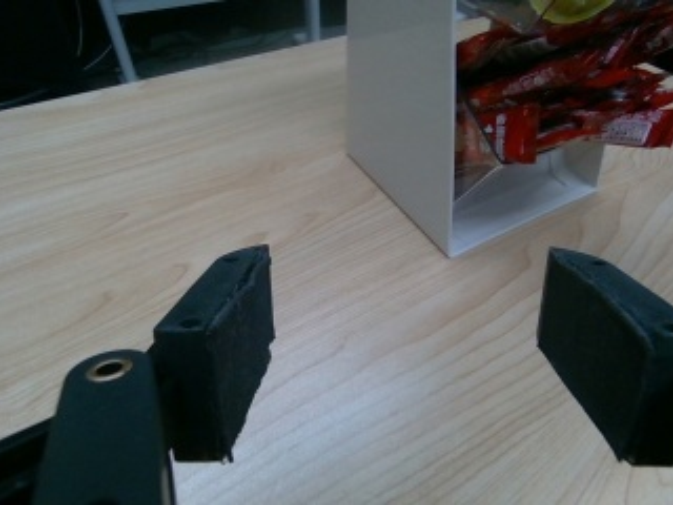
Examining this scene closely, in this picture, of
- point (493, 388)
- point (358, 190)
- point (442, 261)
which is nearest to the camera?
point (493, 388)

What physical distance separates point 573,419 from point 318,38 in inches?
76.73

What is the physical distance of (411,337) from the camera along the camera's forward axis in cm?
23.6

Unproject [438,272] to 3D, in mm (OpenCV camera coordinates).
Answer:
(60, 12, 266)

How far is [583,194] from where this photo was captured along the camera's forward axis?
31.4 centimetres

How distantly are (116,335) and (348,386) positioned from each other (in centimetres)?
12.0

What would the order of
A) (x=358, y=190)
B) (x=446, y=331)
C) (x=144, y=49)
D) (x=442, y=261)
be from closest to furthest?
(x=446, y=331)
(x=442, y=261)
(x=358, y=190)
(x=144, y=49)

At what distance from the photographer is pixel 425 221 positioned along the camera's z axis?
28.1 centimetres

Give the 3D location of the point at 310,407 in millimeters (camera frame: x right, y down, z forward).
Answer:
(-12, 71, 211)

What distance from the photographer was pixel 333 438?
200 millimetres

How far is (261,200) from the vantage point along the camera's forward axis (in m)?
0.31

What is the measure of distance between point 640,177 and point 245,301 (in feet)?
1.17

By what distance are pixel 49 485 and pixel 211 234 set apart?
245 mm

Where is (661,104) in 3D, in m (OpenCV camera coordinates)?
(0.159, -0.073, 0.214)

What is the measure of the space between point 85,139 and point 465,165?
28.7 centimetres

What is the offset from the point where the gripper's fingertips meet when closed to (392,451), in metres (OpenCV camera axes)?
(0.008, 0.079, 0.084)

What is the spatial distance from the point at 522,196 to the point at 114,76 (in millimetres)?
1756

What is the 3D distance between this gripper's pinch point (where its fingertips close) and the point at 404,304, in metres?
0.14

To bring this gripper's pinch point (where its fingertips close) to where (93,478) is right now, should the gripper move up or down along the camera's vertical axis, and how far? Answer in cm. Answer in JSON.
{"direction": "down", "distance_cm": 1.7}

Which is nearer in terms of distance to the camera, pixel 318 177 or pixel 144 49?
pixel 318 177

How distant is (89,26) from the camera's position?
1647mm

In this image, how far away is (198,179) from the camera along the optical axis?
32.3 cm

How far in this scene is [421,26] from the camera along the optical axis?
219mm

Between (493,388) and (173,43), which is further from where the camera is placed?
(173,43)

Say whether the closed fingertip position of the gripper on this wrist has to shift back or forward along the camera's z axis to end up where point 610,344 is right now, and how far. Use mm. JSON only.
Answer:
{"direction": "back", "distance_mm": 39}

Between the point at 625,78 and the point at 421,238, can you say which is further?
the point at 421,238

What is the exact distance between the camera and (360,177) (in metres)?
0.33
